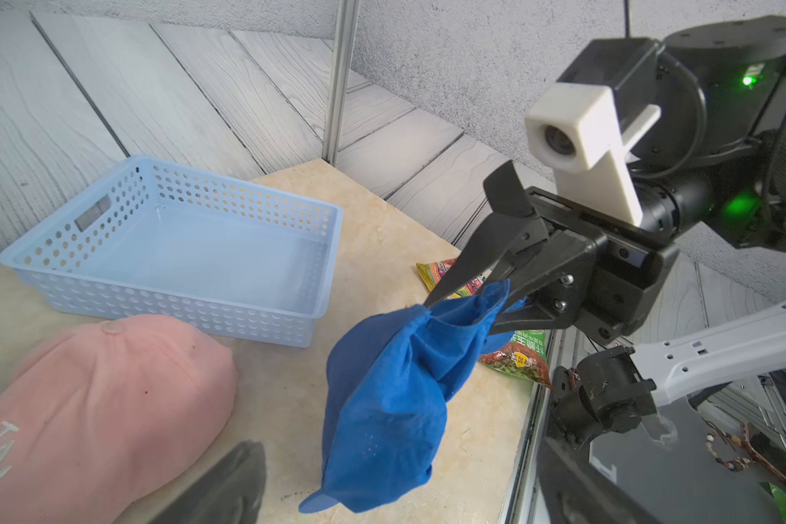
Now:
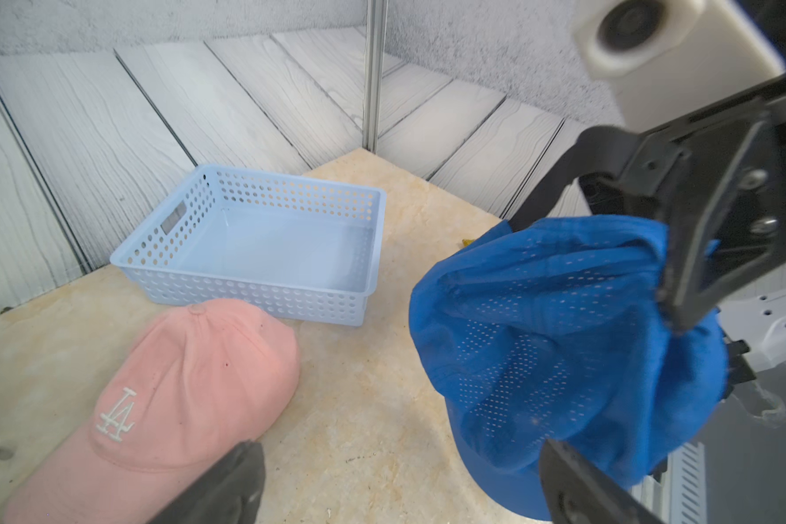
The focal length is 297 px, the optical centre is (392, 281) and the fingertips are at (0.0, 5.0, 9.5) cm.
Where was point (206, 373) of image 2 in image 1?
[118, 402]
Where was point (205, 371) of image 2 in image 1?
[117, 400]
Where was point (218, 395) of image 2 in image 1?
[131, 428]
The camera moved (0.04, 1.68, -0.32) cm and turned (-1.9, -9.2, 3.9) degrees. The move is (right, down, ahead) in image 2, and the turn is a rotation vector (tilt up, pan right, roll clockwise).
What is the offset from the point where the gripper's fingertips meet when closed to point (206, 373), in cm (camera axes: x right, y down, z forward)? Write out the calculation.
In image 1: (118, 402)
Lens distortion: small
Corrected for the turn = (118, 402) rotated by (1.9, 9.2, -3.9) degrees = (205, 392)
Shift in y = 392 − 373 = 19 px
Pixels from centre = 392 − 281 = 111 px
Depth = (focal length × move down − pixels from centre × move ahead) ÷ shift = (297 × 1.68 − 111 × (-0.32)) ÷ 19 = (498.96 − (-35.52)) ÷ 19 = 534.48 ÷ 19 = 28.1 cm
Right of the camera ≈ -17.6 cm
Down from the camera ≈ 8.2 cm
From the fingertips = (right, down, depth) − fingertips = (-17.6, 8.2, 28.1) − (0.0, 5.0, 9.5) = (-17.6, 3.2, 18.6) cm
If I closed now, would that point be between the fingertips? no
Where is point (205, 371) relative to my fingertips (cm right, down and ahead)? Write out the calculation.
In image 1: (117, 400)
Lens distortion: small
Corrected for the turn = (117, 400) rotated by (1.9, 9.2, -3.9) degrees = (204, 390)
Shift in y = 390 − 371 = 19 px
Pixels from centre = 390 − 281 = 109 px
Depth = (focal length × move down − pixels from centre × move ahead) ÷ shift = (297 × 1.68 − 109 × (-0.32)) ÷ 19 = (498.96 − (-34.88)) ÷ 19 = 533.84 ÷ 19 = 28.1 cm
Right of the camera ≈ -17.7 cm
Down from the camera ≈ 8.0 cm
From the fingertips = (right, down, depth) − fingertips = (-17.7, 8.0, 28.1) − (0.0, 5.0, 9.5) = (-17.7, 3.0, 18.6) cm
If I closed now, would that point be between the fingertips? no
